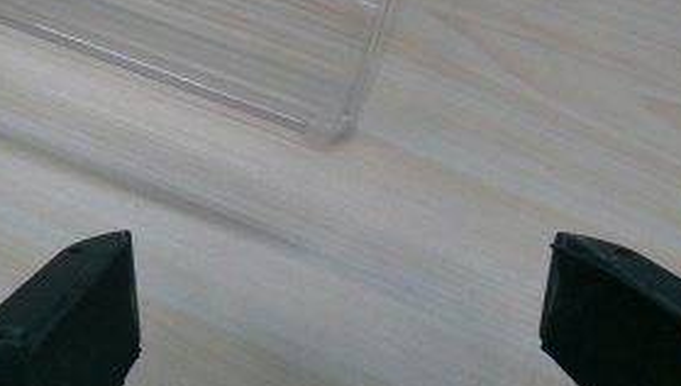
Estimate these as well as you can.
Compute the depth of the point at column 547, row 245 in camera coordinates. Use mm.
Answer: Along the camera's viewing axis, the point at column 547, row 245 is 175 mm out.
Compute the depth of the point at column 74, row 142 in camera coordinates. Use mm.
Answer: Along the camera's viewing axis, the point at column 74, row 142 is 163 mm out.
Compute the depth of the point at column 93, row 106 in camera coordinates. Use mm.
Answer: Along the camera's viewing axis, the point at column 93, row 106 is 171 mm out.
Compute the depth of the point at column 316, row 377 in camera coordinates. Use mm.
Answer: Along the camera's viewing axis, the point at column 316, row 377 is 140 mm out.
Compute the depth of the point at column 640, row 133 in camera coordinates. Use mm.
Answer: Along the camera's viewing axis, the point at column 640, row 133 is 208 mm out.
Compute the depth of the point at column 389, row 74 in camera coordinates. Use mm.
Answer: Along the camera's viewing axis, the point at column 389, row 74 is 201 mm out.
